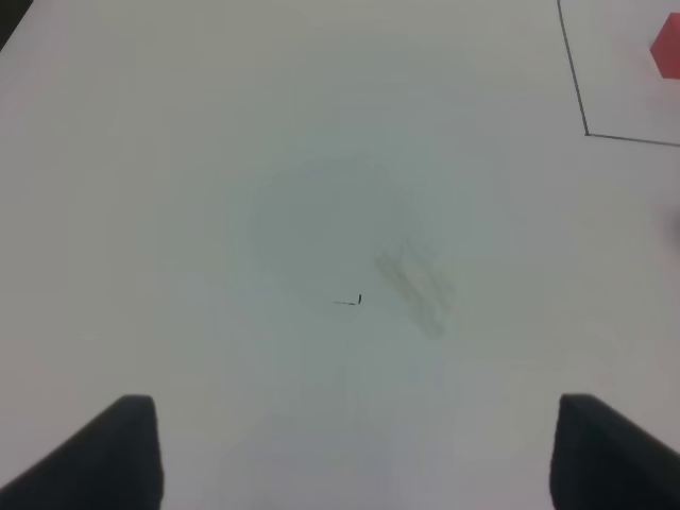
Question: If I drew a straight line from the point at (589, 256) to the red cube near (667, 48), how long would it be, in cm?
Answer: 27 cm.

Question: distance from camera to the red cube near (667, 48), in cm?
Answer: 60 cm.

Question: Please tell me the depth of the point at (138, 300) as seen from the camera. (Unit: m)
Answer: 0.40 m.

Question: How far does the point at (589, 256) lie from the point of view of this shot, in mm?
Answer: 457 mm.

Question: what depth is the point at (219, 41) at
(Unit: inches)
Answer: 23 in.

